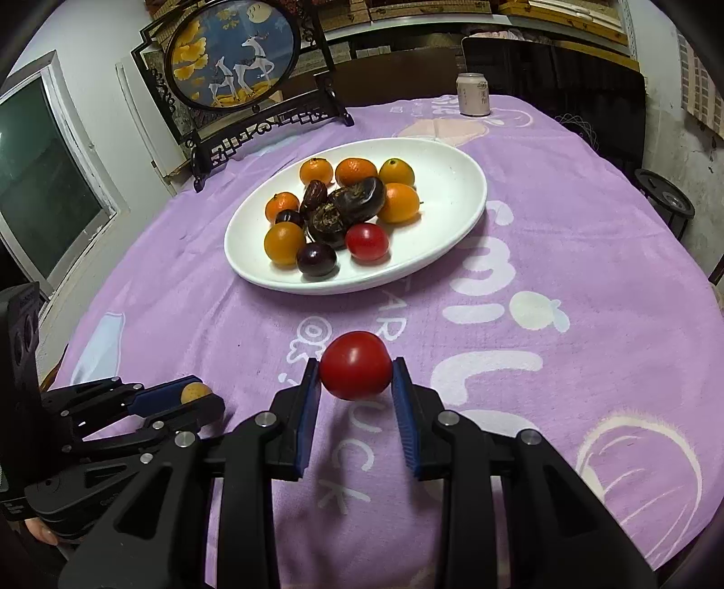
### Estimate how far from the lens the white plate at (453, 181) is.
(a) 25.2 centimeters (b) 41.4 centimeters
a

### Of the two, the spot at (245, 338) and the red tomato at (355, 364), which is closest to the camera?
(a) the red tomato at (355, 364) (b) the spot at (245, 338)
a

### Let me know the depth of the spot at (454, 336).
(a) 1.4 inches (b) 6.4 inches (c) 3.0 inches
b

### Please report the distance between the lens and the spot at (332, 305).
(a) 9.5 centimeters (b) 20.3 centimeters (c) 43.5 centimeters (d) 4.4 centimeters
b

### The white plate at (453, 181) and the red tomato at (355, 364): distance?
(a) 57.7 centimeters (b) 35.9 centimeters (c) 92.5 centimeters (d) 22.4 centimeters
d

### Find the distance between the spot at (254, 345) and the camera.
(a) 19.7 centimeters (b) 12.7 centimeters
a

